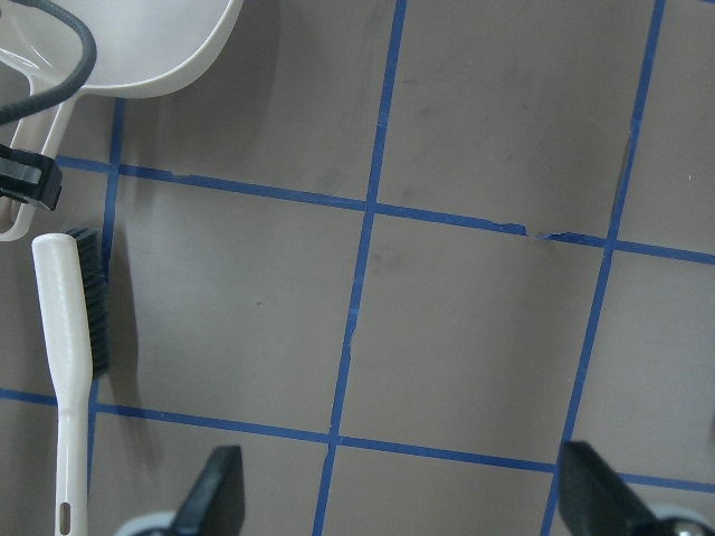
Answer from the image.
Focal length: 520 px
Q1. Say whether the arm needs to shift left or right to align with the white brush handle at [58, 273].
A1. left

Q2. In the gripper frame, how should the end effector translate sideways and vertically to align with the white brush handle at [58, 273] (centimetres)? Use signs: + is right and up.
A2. -27.0, 2.8

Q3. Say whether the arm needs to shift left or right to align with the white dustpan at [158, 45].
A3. left

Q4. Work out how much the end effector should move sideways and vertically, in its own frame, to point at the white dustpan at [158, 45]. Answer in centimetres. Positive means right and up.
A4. -19.7, 23.1

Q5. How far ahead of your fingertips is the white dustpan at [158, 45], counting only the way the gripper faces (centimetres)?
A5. 33.2

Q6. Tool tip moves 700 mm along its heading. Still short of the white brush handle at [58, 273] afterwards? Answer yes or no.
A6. no

